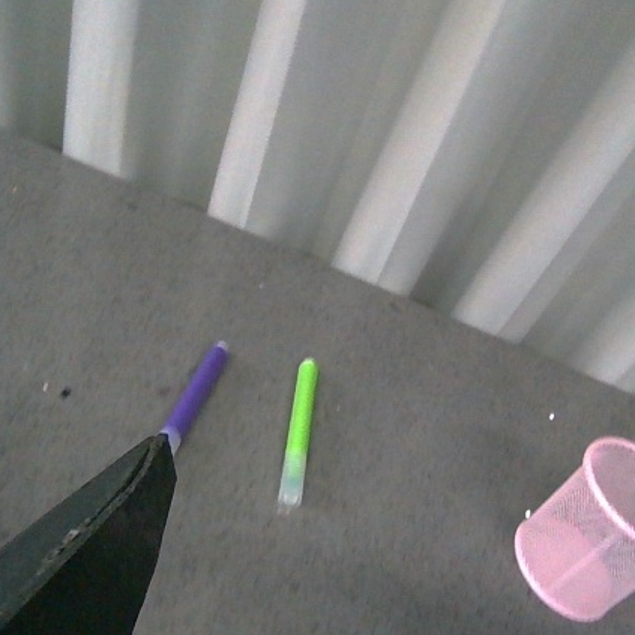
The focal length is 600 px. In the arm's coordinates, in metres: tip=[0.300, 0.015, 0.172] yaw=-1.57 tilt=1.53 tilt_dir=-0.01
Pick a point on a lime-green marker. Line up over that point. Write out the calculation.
Lime-green marker: at (299, 431)
Going straight down, the gripper lands: below the picture
Gap right in the picture ≈ 0.029 m
Gap up in the picture ≈ 0.248 m
Picture right, in the arm's axes = (cos(yaw), sin(yaw)) = (cos(-1.57), sin(-1.57)) = (0.001, -1.000)
Picture up, in the arm's axes = (-sin(yaw), cos(yaw)) = (1.000, 0.001)
Move = gap right * picture right + gap up * picture up = 0.029 * (0.001, -1.000) + 0.248 * (1.000, 0.001) = (0.248, -0.029) m
Goal = tip + move = (0.300, 0.015) + (0.248, -0.029) = (0.548, -0.014) m
Length of the move = sqrt(0.248^2 + (-0.029)^2) = 0.250 m
Already lined up (within 0.02 m)? 0.250 >= 0.02, so no
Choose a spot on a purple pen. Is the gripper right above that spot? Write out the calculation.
Purple pen: at (209, 371)
Going straight down, the gripper lands: below the picture
Gap right in the picture ≈ -0.044 m
Gap up in the picture ≈ 0.287 m
Picture right, in the arm's axes = (cos(yaw), sin(yaw)) = (cos(-1.57), sin(-1.57)) = (0.001, -1.000)
Picture up, in the arm's axes = (-sin(yaw), cos(yaw)) = (1.000, 0.001)
Move = gap right * picture right + gap up * picture up = -0.044 * (0.001, -1.000) + 0.287 * (1.000, 0.001) = (0.287, 0.044) m
Goal = tip + move = (0.300, 0.015) + (0.287, 0.044) = (0.587, 0.059) m
Length of the move = sqrt(0.287^2 + 0.044^2) = 0.290 m
Lined up (within 0.02 m)? 0.290 >= 0.02, so no
